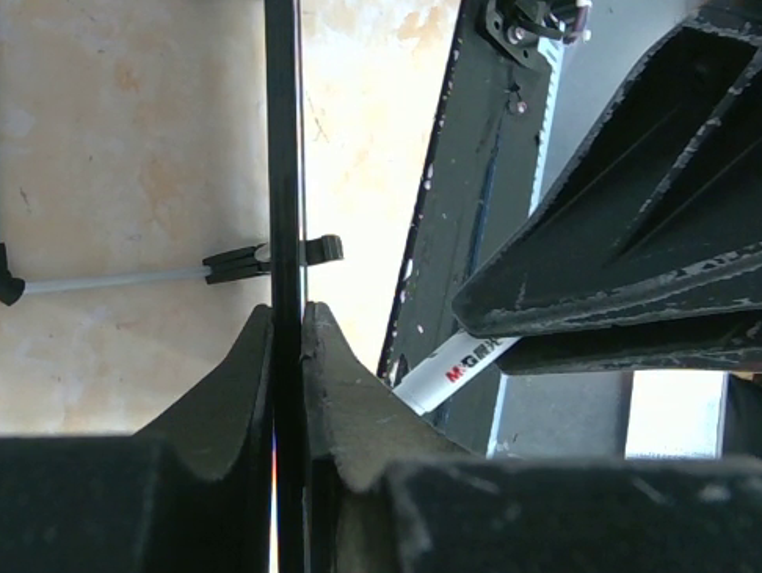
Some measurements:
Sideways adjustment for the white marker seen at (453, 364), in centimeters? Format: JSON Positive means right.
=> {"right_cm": 3.7}
